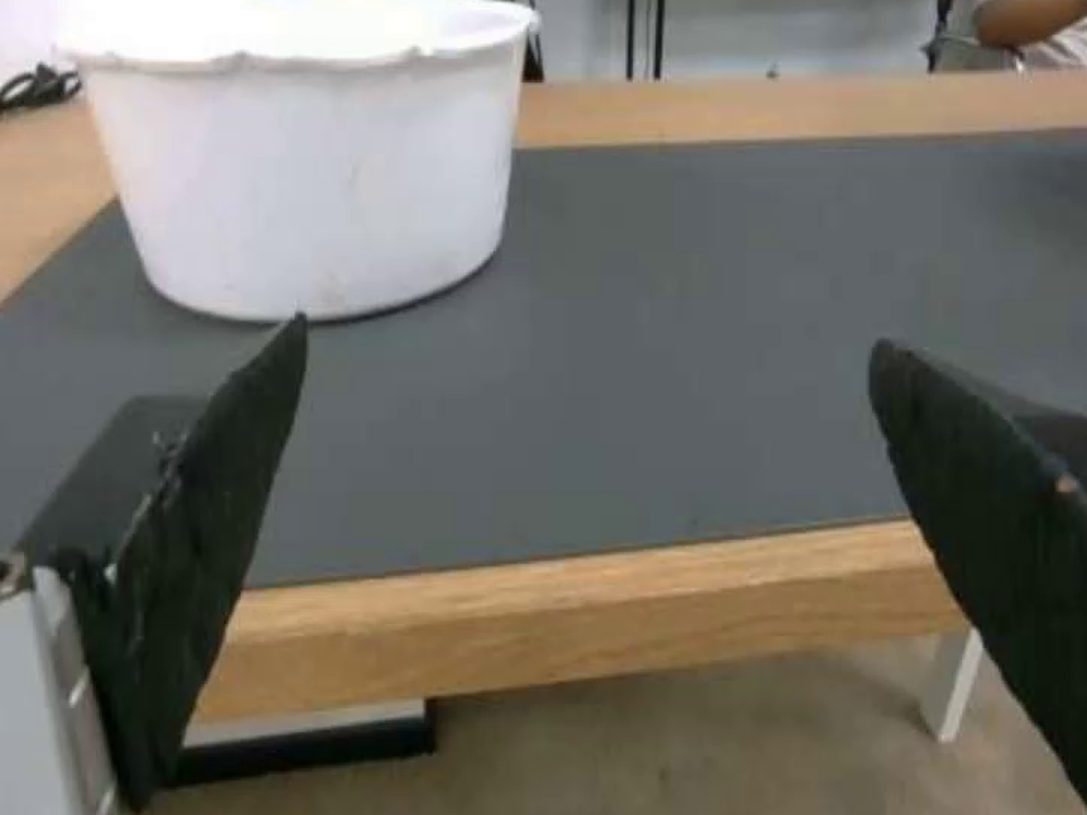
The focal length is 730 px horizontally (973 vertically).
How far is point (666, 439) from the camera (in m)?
0.277
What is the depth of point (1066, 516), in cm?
8.2
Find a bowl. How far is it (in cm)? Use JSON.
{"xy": [304, 149], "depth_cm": 30.1}
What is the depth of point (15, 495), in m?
0.245
